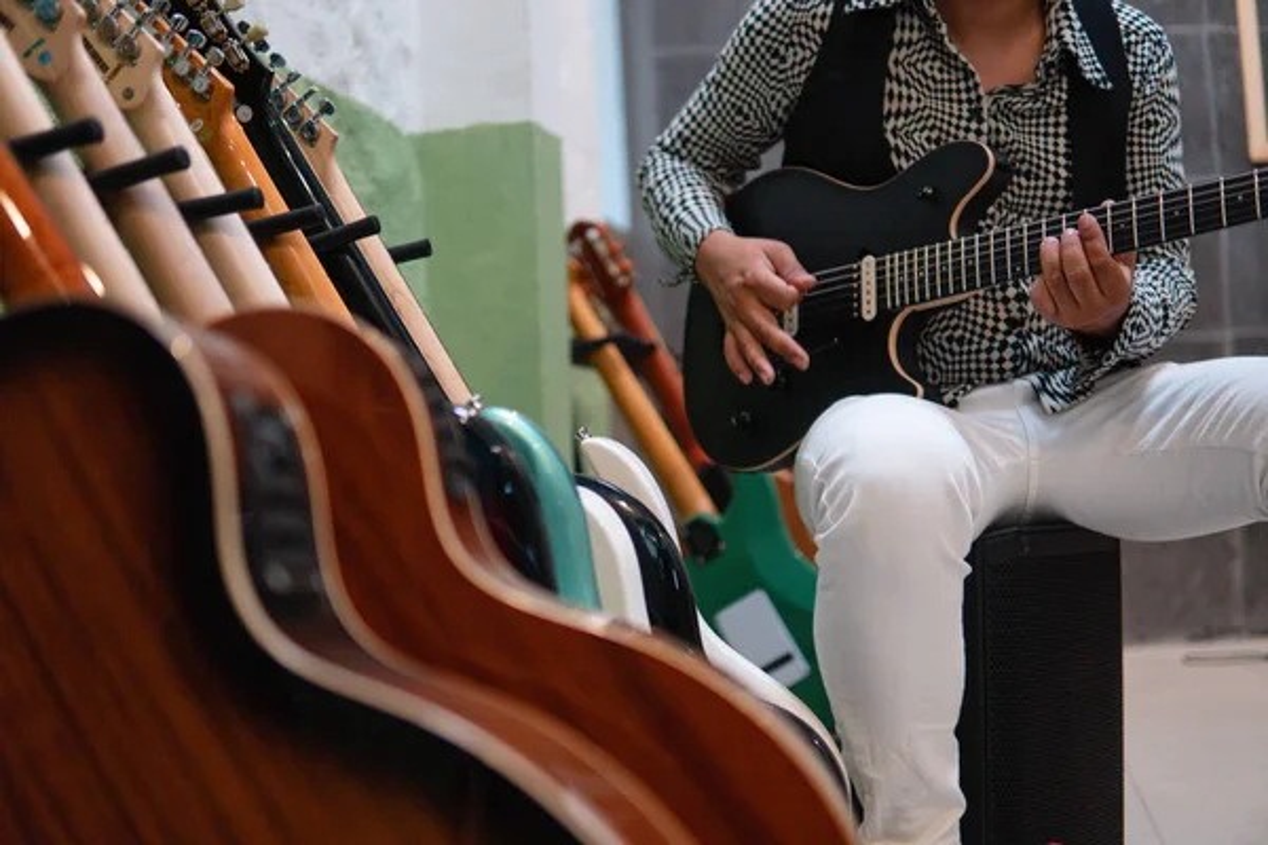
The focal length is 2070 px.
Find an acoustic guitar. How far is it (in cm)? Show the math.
Position in the image: (504, 611)
Endpoints: (218, 326), (846, 839)
Size in pixels = √((846 - 218)² + (839 - 326)²) = 811 px
Actual size ≈ 48.0 cm
Distance from the camera = focal length × actual size / size in pixels = 2070 × 48.0 / 811 = 122.5 cm
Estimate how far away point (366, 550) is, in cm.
124.5
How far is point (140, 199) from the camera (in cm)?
139.4
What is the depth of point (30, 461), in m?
1.137
